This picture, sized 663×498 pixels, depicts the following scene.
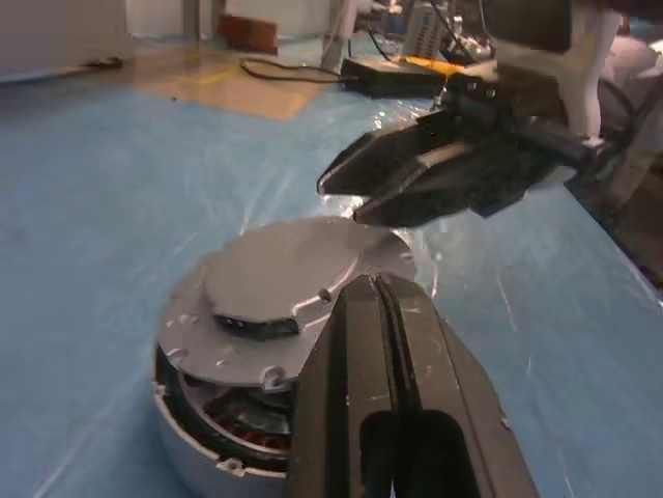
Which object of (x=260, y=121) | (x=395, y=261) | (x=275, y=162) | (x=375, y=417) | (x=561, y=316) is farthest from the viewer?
(x=260, y=121)

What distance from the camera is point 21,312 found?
181 millimetres

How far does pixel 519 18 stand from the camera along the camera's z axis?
157 mm

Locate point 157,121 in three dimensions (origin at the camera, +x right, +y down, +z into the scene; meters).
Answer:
(-0.183, -0.138, 0.423)

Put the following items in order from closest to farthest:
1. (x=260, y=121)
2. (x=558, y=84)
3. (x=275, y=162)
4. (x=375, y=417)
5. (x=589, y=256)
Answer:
(x=375, y=417) → (x=558, y=84) → (x=589, y=256) → (x=275, y=162) → (x=260, y=121)

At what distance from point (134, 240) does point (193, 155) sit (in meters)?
0.14

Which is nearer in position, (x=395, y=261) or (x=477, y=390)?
(x=477, y=390)

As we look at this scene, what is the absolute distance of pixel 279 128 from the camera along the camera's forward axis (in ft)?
1.54

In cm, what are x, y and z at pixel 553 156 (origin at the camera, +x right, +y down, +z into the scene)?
(9.0, -4.0, 16.4)

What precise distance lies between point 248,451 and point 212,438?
0.44 inches

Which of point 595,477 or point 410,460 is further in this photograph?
point 595,477

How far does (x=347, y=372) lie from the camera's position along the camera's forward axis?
63mm

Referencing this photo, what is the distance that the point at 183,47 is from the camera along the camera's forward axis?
79.9 cm

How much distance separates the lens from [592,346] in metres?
0.23

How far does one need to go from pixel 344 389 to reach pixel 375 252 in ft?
0.29

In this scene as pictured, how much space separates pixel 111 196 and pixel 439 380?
28.2cm

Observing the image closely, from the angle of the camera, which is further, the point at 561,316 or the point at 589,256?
the point at 589,256

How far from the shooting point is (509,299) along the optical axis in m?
0.26

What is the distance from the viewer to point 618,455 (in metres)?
0.17

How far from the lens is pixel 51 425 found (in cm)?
14.2

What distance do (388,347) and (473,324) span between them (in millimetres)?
176

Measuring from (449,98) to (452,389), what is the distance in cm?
14.8

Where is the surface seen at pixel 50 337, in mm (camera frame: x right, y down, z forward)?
(-122, 36, 173)
